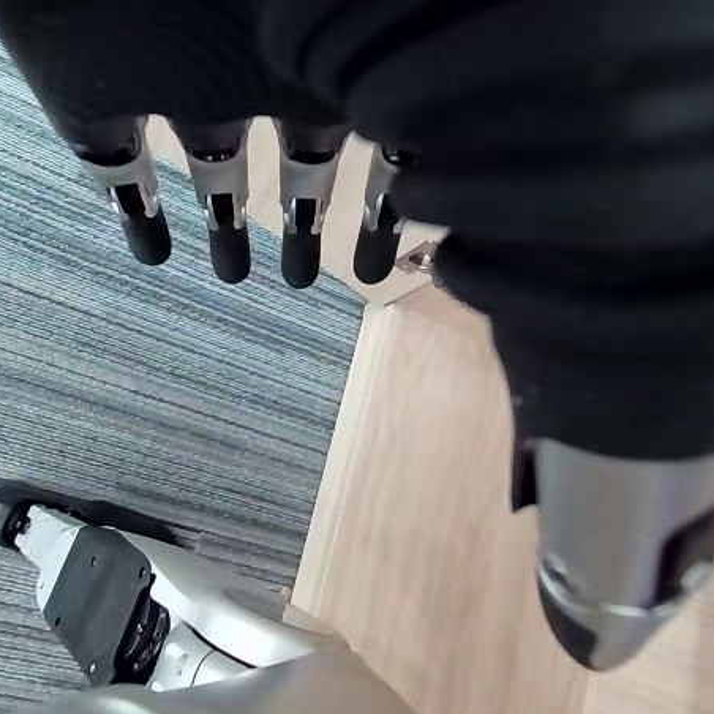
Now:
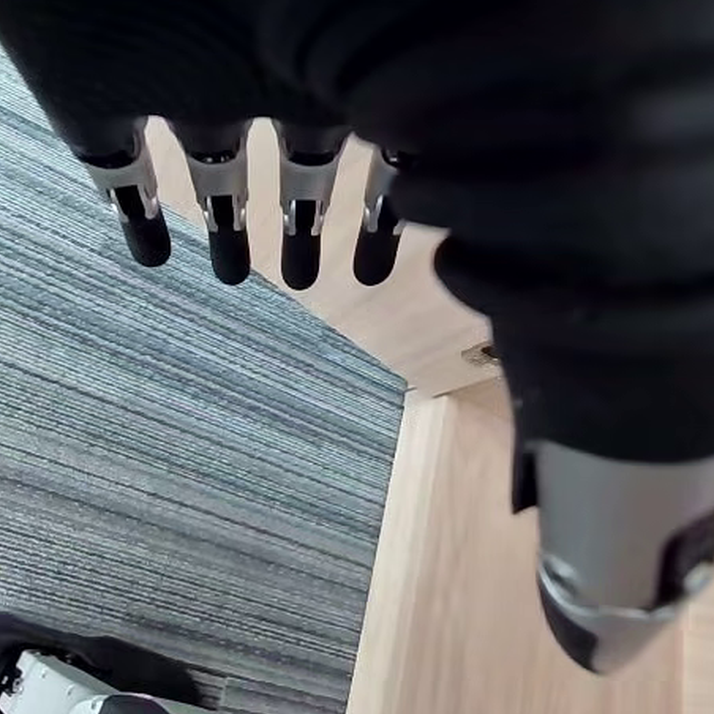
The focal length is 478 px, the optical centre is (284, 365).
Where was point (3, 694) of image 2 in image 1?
[18, 534]
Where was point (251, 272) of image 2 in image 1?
hidden
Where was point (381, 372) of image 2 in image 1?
[342, 285]
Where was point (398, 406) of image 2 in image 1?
[357, 317]
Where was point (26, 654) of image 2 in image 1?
[34, 507]
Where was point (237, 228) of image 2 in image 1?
on the gripper
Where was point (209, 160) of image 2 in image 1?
on the gripper
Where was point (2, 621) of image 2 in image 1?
[18, 486]
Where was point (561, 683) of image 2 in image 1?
[482, 543]
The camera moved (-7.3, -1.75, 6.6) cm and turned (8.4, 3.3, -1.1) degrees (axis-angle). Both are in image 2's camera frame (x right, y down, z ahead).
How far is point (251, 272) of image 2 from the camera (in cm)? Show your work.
Match in image 1: hidden, so can't triangulate
Depth: about 52.9 cm
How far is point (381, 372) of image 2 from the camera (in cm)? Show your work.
Match in image 1: (342, 285)
Lens distortion: small
Corrected for the turn = (342, 285) rotated by (-8.4, -3.3, 1.1) degrees = (314, 357)
Disparity in x = 314 - 381 = -67 px
Pixels from centre = 314 - 284 = 30 px
Depth = (focal length * move right - pixels from centre * move ahead) / disparity = (478 * (-7.3) - 30 * 6.6) / (-67) = (-3489.4 - 198) / (-67) = -3687.4 / (-67) = 55.0 cm
